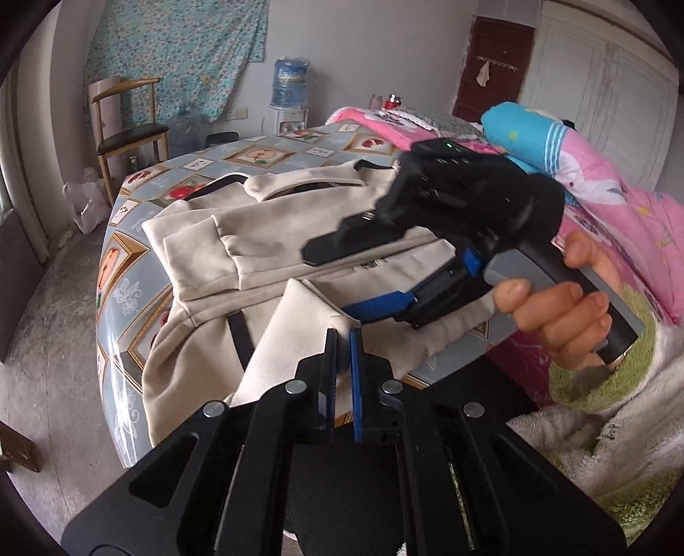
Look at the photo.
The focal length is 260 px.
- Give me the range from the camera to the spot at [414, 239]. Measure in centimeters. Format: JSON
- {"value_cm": 33.1}
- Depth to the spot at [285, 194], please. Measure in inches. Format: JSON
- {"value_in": 14.8}
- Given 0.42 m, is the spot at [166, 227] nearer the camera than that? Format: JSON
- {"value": true}
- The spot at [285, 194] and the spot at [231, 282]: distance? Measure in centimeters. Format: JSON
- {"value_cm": 19.2}
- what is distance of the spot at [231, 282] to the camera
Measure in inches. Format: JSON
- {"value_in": 9.1}
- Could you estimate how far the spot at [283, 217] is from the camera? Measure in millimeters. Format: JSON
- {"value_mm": 339}
